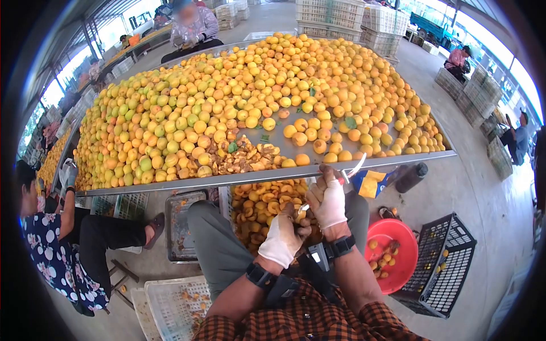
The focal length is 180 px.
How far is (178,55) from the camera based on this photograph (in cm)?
122.9

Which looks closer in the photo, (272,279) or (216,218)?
(272,279)

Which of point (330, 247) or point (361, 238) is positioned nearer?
point (330, 247)

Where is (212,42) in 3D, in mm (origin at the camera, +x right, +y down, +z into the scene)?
(-625, -1133, 1146)

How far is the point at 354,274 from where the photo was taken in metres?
0.269

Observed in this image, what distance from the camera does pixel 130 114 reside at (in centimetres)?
45.2

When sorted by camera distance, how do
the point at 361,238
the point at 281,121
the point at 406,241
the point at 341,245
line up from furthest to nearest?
the point at 406,241 → the point at 281,121 → the point at 361,238 → the point at 341,245

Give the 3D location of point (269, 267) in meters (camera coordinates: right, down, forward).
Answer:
(-0.024, 0.177, 0.282)

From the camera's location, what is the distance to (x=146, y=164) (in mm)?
447

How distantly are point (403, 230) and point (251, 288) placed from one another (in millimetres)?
838

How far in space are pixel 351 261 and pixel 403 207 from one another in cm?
84.8

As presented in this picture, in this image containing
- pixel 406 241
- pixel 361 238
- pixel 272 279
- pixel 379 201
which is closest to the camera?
pixel 272 279

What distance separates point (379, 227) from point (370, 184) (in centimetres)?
23.6

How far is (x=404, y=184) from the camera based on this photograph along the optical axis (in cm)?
85.6

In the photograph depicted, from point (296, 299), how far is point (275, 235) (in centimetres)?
15.8

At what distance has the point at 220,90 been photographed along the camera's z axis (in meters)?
0.619

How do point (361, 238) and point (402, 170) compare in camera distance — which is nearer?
point (361, 238)

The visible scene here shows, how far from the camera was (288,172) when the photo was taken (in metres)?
0.439

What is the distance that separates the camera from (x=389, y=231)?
764mm

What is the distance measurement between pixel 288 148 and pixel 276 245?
1.241ft

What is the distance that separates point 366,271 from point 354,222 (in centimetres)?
17.2

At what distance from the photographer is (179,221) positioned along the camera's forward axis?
83.5cm

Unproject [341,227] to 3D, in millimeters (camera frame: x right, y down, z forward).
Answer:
(116, 114, 324)
